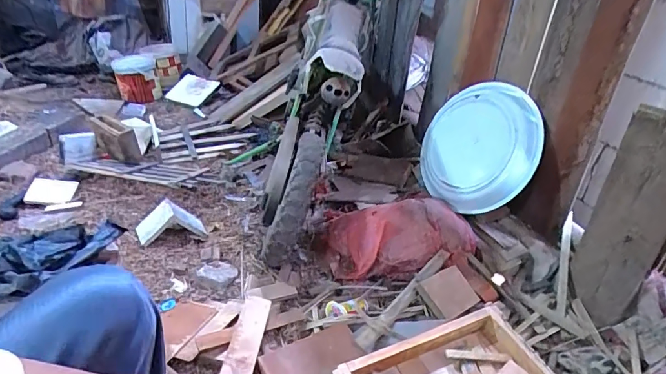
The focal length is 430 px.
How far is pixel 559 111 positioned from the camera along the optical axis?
1083mm

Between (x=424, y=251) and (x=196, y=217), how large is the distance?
682 mm

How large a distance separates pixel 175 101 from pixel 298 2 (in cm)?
81.2

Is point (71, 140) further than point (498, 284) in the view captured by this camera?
Yes

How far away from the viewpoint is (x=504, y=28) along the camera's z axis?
1.159m

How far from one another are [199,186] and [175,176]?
110 mm

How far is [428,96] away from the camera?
1.611 m

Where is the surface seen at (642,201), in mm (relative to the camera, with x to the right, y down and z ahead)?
(655, 31, 920)

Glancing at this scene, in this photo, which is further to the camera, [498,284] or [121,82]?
[121,82]

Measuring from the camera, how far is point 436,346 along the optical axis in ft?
1.973

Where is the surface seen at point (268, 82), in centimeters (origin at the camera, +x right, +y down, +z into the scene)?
(-27.6, -45.1, 186.8)

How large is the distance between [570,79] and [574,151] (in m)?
0.175

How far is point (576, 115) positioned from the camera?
1039 millimetres

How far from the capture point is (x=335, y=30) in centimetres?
119.2

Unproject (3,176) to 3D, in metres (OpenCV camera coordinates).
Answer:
(-1.068, -0.035, 1.409)

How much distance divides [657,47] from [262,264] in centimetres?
113.2

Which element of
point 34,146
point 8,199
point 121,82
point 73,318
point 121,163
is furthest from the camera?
point 121,82

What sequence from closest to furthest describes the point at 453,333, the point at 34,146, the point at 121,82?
1. the point at 453,333
2. the point at 34,146
3. the point at 121,82

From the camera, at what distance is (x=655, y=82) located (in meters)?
1.109

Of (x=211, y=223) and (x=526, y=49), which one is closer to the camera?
(x=526, y=49)

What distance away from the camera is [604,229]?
1.013 metres

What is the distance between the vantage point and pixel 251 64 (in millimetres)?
2145

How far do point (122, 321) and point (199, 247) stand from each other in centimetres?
83.2
